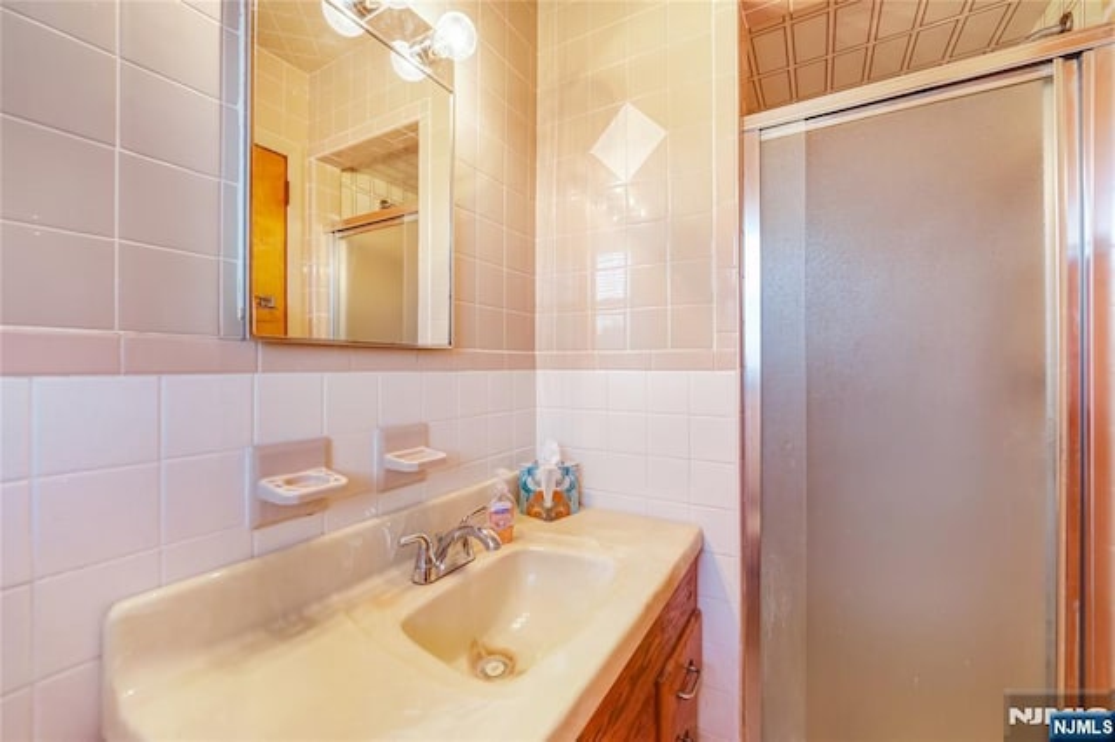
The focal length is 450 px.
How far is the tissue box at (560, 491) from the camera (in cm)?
119.5
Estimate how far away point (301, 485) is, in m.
0.662
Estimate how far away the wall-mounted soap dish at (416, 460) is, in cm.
87.2
